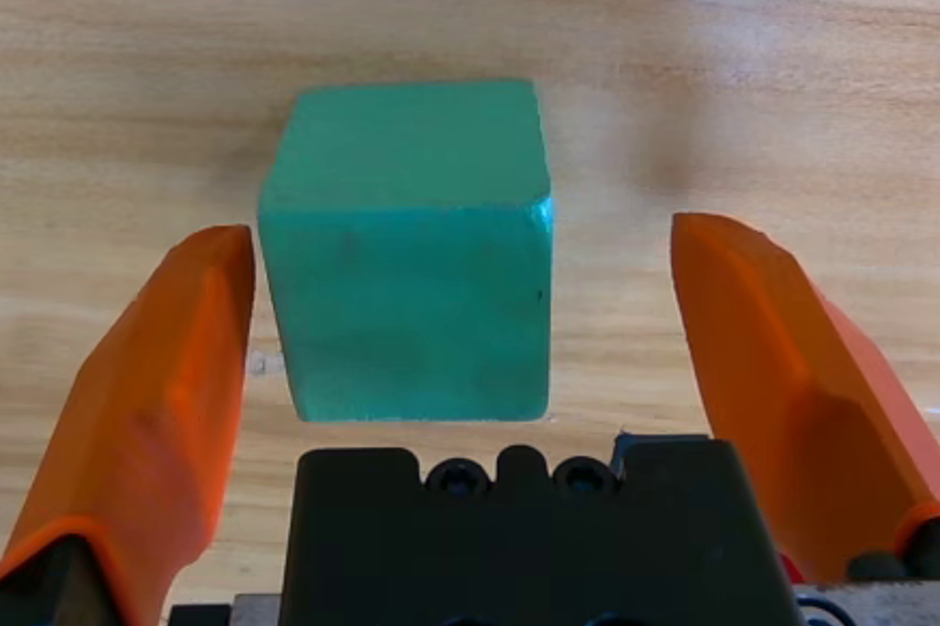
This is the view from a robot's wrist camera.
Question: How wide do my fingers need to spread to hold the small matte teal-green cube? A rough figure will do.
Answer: 4 cm.

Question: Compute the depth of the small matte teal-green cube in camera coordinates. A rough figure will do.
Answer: 11 cm.

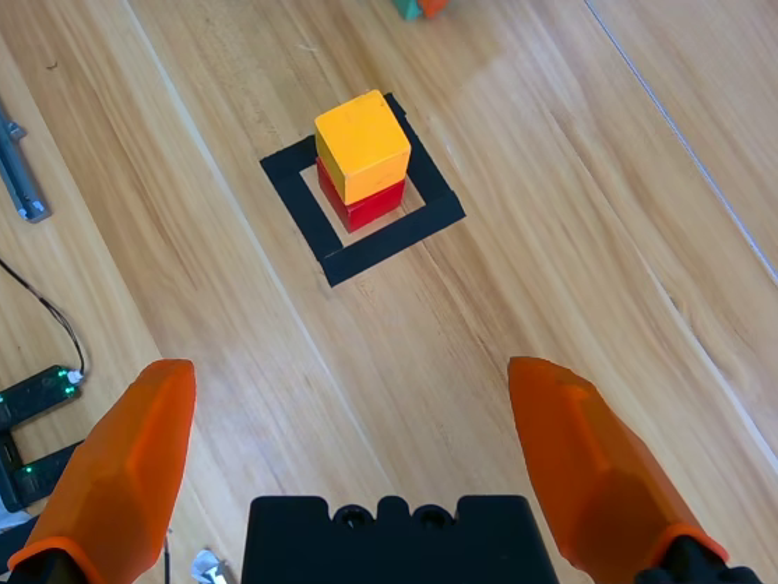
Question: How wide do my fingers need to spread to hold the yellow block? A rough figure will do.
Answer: 5 cm.

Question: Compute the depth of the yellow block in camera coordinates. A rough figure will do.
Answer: 30 cm.

